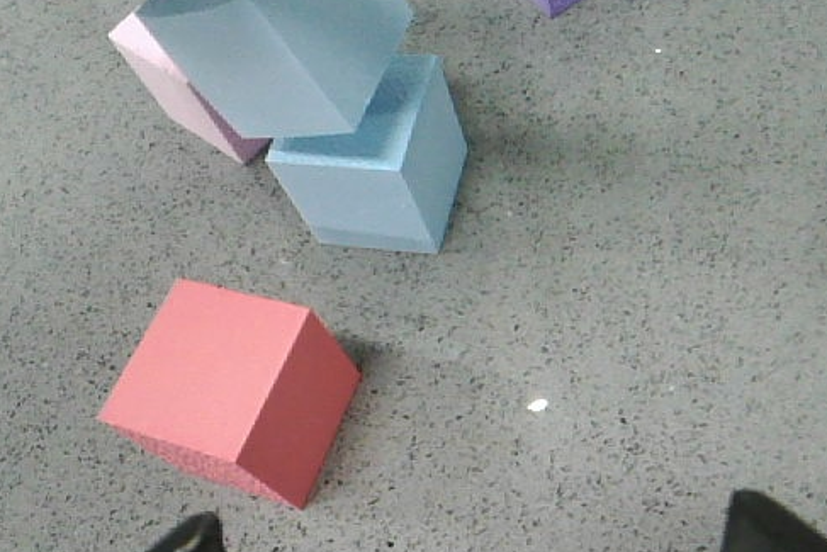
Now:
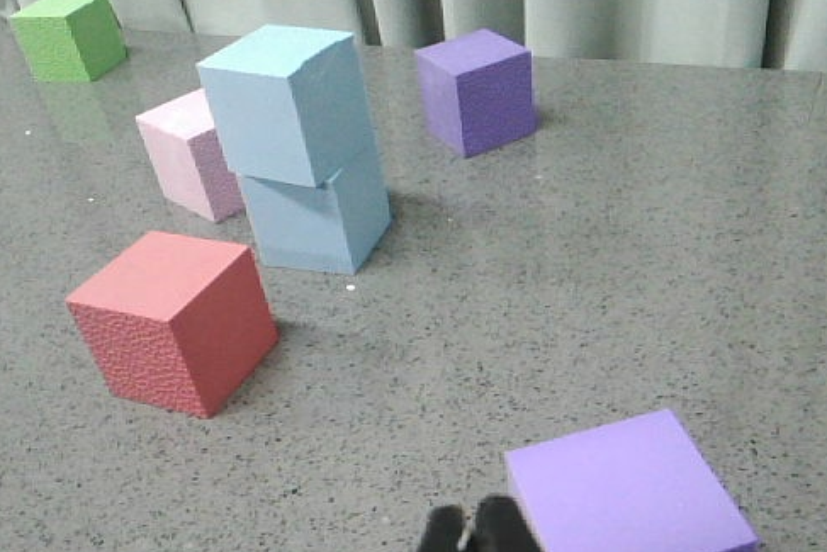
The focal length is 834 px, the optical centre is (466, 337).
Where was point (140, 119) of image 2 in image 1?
[113, 38]
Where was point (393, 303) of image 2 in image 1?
[494, 305]
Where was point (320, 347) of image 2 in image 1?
[414, 385]
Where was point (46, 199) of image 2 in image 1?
[27, 128]
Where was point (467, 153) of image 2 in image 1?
[554, 11]
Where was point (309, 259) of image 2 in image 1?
[377, 239]
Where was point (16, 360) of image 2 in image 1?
[58, 415]
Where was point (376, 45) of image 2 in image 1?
out of view
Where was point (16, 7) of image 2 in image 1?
out of view
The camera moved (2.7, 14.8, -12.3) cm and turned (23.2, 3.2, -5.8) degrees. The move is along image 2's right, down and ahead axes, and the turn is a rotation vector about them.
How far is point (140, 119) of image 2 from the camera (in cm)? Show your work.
Same point in image 1: (113, 38)
Lens distortion: small
Corrected for the turn = (113, 38) rotated by (-23.2, -3.2, 5.8) degrees = (96, 350)
Parallax in y = 350 - 119 = 231 px
Pixels from centre = 350 - 337 = 13 px
Depth = (focal length × move down - pixels from centre × move ahead) / parallax = (834 × 14.8 - 13 × (-12.3)) / 231 = (12343.2 - (-159.9)) / 231 = 12503.1 / 231 = 54.1 cm
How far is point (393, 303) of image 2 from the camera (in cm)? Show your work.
Same point in image 1: (494, 305)
Lens distortion: small
Corrected for the turn = (494, 305) rotated by (-23.2, -3.2, 5.8) degrees = (432, 657)
Parallax in y = 657 - 303 = 354 px
Pixels from centre = 657 - 337 = 320 px
Depth = (focal length × move down - pixels from centre × move ahead) / parallax = (834 × 14.8 - 320 × (-12.3)) / 354 = (12343.2 - (-3936)) / 354 = 16279.2 / 354 = 46.0 cm
